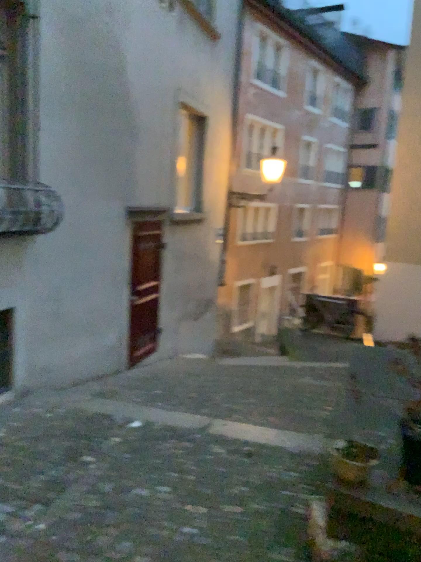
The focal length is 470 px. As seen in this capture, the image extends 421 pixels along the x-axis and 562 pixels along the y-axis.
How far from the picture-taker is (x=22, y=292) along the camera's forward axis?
419cm

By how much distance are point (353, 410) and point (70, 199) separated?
3126mm

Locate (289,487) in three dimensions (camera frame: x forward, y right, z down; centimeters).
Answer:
(278, 47, 125)

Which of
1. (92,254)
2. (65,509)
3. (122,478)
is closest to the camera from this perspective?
(65,509)

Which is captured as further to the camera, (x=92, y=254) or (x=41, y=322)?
(x=92, y=254)

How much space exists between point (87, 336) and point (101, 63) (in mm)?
2653

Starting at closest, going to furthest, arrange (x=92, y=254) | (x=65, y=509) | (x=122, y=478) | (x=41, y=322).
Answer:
(x=65, y=509) < (x=122, y=478) < (x=41, y=322) < (x=92, y=254)

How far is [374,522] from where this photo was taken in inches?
75.0

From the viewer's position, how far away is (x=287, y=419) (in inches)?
173

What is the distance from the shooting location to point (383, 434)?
2.06m

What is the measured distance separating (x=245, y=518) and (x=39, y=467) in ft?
4.11

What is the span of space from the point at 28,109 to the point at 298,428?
3.54m

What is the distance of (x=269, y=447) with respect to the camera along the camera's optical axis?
11.3 feet

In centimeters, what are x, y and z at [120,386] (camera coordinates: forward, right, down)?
(482, -91, 114)

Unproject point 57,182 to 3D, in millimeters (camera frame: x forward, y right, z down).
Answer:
(4207, -1366, -828)

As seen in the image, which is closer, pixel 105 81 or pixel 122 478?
pixel 122 478

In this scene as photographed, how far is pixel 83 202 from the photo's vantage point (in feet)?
14.9

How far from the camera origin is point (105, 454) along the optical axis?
3.07 m

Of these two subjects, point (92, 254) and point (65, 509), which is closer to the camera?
point (65, 509)

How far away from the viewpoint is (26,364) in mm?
4285

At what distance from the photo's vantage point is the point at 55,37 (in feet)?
12.8

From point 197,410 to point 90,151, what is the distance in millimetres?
2659

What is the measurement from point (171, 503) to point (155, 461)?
1.88 ft
